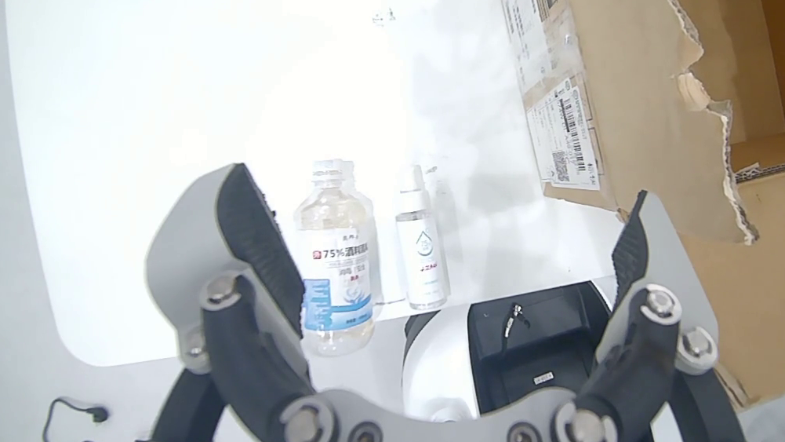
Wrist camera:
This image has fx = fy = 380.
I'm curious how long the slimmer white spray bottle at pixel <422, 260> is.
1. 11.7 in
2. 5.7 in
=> 2.
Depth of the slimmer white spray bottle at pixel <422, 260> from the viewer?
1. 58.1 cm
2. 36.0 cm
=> 2.
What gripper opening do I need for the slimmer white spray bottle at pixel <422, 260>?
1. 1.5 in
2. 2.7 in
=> 1.
